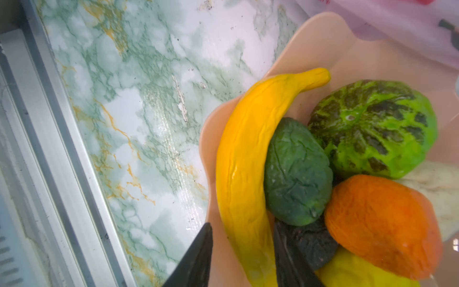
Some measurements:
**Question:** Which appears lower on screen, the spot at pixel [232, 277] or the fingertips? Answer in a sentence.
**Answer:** In the picture, the spot at pixel [232, 277] appears lower than the fingertips.

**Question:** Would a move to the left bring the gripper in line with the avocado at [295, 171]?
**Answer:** no

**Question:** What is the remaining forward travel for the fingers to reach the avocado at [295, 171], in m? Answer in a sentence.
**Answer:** Ignoring sideways offset, the avocado at [295, 171] is ahead of the fingertips along the approach axis by 0.020 meters.

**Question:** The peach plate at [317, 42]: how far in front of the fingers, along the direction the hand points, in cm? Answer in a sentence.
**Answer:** Measured along the approach axis, the fingertips are short of the peach plate at [317, 42] by 6.3 centimeters.

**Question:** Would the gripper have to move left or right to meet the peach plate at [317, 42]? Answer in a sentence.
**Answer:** To bring the tool in line with the peach plate at [317, 42], nudge it right.

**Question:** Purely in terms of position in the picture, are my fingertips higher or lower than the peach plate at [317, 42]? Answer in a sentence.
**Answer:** The fingertips are lower in the picture.

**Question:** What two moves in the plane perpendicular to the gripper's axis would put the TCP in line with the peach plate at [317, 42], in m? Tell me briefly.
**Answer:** Move 0.053 meters right and 0.095 meters up.

